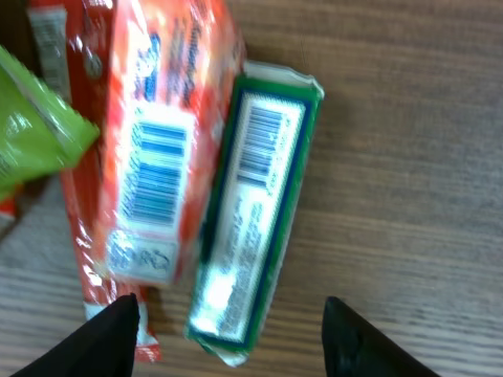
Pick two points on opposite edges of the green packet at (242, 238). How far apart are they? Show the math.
Real size ≈ 9.9 cm
Endpoints: (214, 352), (285, 67)
Size in pixels = sqrt((285 - 214)^2 + (352 - 67)^2) = 294 px
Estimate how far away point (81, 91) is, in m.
0.12
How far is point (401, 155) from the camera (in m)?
0.13
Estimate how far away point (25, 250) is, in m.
0.15
